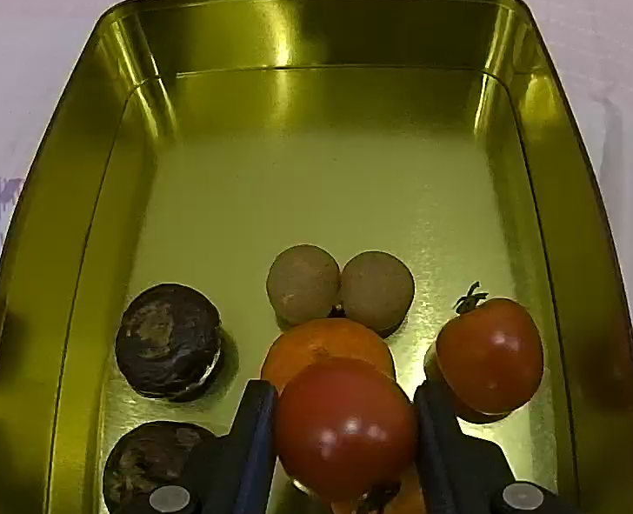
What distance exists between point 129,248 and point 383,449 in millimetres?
136

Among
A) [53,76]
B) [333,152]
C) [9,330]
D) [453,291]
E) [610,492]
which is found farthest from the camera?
[53,76]

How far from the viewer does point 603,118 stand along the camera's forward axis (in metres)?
0.22

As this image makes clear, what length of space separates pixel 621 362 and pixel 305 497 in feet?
0.33

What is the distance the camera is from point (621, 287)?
126 millimetres

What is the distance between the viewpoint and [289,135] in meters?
0.22

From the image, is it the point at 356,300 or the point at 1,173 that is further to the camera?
the point at 1,173

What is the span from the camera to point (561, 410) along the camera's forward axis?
160mm

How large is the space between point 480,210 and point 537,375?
74 mm

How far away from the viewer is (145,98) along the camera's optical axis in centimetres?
23.1

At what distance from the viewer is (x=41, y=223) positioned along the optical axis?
16.4 cm

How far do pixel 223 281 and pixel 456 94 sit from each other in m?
0.13

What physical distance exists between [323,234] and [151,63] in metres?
0.12

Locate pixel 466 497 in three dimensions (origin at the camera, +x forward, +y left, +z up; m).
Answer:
(0.078, -0.024, -0.039)

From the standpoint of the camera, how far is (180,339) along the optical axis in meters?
0.16

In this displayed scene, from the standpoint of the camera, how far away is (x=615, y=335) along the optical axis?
12.7 centimetres

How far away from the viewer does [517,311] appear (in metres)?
0.15

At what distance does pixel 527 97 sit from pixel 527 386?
0.381ft

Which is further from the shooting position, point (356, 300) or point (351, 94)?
point (351, 94)

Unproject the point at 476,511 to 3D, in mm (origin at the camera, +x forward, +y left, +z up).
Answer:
(75, -25, -40)

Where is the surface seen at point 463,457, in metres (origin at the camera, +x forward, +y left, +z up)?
(0.088, -0.026, -0.036)

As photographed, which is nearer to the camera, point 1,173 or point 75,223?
point 75,223

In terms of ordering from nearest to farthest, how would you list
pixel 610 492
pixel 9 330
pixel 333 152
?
pixel 610 492 < pixel 9 330 < pixel 333 152
